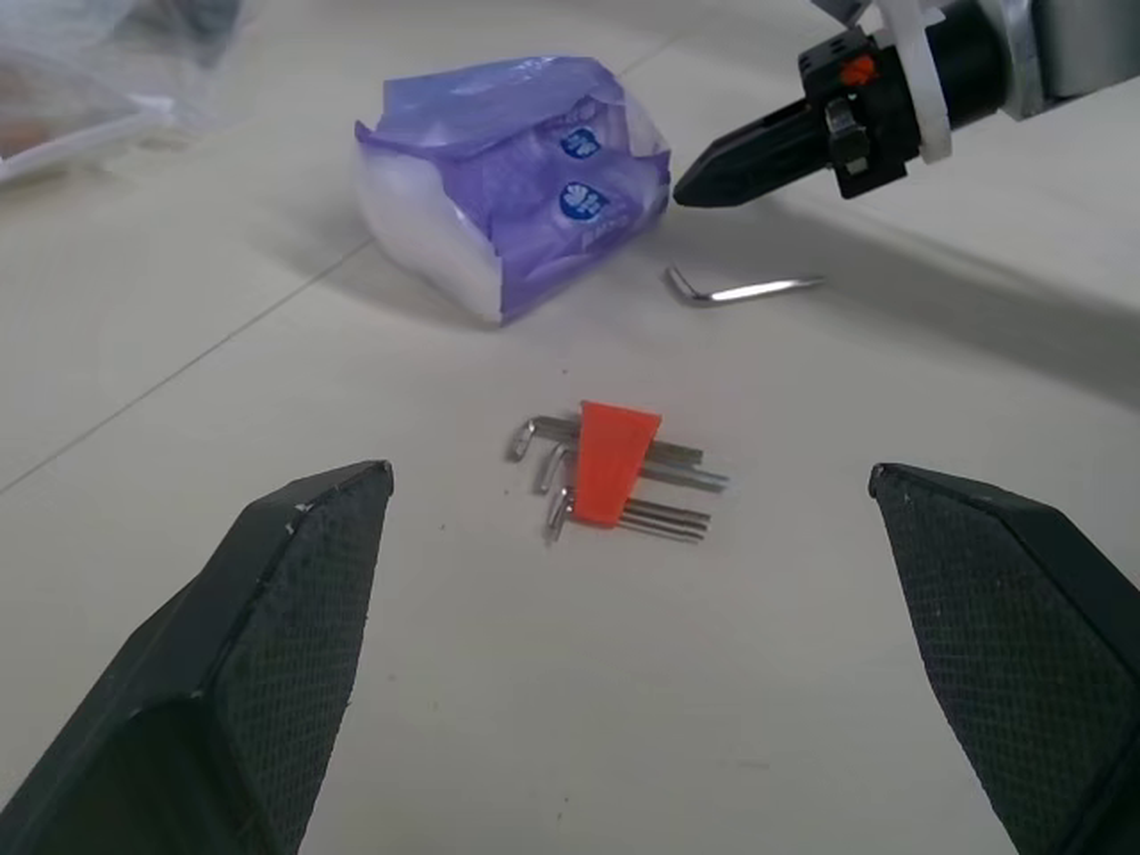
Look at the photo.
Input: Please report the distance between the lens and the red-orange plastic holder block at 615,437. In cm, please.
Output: 24.5 cm, roughly.
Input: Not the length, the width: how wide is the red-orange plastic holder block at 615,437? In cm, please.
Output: The red-orange plastic holder block at 615,437: about 2.1 cm.
